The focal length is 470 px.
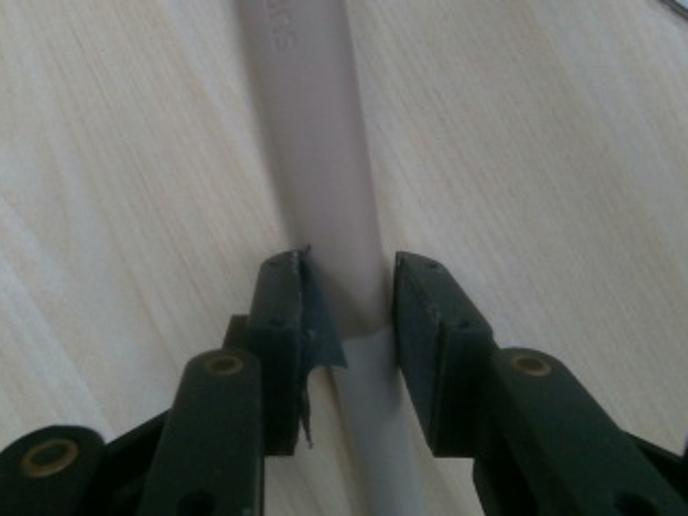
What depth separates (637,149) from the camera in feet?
0.41

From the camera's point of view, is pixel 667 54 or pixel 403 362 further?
pixel 667 54

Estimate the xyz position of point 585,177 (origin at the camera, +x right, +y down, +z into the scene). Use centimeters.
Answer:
(6.1, -2.1, 12.4)

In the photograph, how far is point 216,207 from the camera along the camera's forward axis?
11.2 centimetres

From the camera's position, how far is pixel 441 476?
9.9 cm

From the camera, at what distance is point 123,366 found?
109 mm

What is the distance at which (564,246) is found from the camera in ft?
0.41

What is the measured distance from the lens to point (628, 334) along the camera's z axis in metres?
0.13

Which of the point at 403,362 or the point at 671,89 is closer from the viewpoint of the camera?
the point at 403,362

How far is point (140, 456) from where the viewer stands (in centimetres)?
6.1

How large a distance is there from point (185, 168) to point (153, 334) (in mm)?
41

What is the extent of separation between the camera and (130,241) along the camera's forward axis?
10.9 cm

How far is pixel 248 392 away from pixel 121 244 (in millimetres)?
65

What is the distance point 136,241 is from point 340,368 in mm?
58

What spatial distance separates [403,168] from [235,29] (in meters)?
0.05

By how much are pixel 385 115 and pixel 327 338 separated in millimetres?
59

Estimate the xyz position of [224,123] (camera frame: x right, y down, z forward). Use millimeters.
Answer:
(-29, -33, 112)

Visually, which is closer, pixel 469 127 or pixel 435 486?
pixel 435 486

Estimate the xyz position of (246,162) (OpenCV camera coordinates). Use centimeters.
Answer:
(-2.4, -2.3, 11.3)

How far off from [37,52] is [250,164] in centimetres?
5.8

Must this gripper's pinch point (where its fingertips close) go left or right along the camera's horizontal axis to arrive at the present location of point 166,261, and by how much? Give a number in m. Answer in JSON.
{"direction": "left", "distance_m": 0.042}

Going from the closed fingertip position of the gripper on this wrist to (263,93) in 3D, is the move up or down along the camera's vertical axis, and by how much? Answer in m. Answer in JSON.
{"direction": "up", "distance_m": 0.042}

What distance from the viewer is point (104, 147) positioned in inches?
4.25

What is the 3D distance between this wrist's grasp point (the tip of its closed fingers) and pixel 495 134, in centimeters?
5.5

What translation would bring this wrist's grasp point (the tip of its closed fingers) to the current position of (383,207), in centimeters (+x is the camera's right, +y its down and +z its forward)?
(1.0, -1.9, 0.3)
